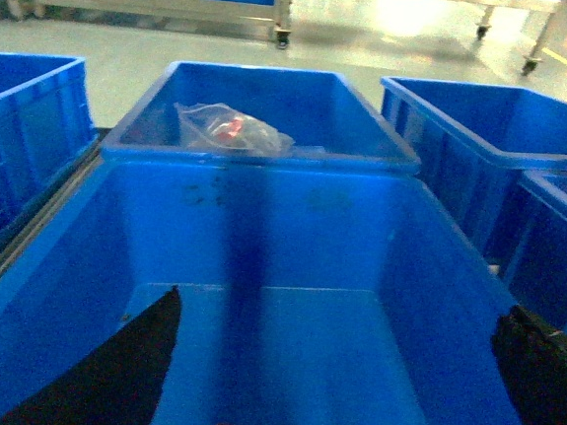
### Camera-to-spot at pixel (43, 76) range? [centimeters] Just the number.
64.0

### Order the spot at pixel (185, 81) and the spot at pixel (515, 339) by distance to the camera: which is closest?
spot at pixel (515, 339)

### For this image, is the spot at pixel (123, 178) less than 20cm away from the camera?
no

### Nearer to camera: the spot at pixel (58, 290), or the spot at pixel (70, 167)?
spot at pixel (58, 290)

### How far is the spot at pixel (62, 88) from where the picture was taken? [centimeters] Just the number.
69.7

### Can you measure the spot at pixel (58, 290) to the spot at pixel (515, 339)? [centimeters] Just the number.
28.6

